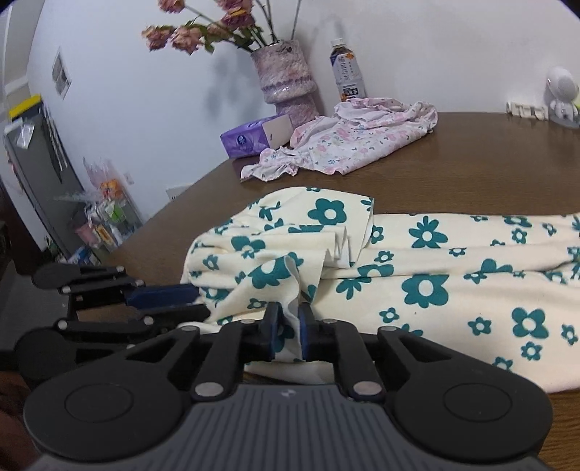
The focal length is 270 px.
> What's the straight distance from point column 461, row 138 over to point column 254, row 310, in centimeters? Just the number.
41.3
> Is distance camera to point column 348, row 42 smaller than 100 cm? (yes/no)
yes
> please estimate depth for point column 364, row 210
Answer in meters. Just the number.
0.212
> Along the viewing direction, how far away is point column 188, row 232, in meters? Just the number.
0.363
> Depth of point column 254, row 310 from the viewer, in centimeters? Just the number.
16.8
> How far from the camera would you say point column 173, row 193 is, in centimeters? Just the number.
128.8
